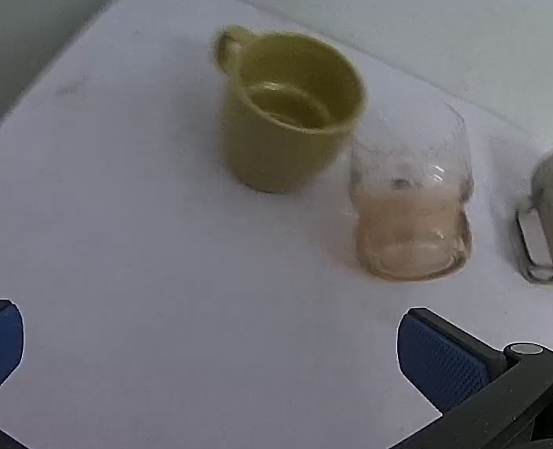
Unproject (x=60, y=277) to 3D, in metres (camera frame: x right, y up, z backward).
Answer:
(-0.129, -0.034, -0.334)

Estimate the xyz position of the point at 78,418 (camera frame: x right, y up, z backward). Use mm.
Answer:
(-106, -109, -296)

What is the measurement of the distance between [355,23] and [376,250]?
0.216 m

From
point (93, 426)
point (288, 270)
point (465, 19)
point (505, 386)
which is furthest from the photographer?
point (465, 19)

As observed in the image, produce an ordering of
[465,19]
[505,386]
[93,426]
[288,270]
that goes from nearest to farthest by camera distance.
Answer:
1. [505,386]
2. [93,426]
3. [288,270]
4. [465,19]

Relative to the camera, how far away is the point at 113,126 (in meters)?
0.395

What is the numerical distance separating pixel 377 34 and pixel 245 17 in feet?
0.376

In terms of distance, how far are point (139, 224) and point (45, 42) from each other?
1.127ft

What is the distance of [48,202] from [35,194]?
1.1 centimetres

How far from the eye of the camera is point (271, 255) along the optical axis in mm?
371

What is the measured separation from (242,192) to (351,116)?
0.289ft

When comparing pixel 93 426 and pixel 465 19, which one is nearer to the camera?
pixel 93 426

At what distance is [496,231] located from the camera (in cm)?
41.3

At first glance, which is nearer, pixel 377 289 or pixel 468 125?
pixel 377 289

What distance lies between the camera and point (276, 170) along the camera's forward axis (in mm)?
369

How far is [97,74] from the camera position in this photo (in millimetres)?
414

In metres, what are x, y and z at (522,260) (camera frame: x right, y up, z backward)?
(0.182, -0.030, -0.404)

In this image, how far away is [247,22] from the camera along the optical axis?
0.472 meters

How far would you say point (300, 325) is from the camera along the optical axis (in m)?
0.352

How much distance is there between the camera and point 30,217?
348mm

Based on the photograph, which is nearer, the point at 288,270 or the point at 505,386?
the point at 505,386

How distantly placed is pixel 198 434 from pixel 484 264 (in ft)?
0.744

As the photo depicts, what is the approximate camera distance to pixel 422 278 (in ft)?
1.256
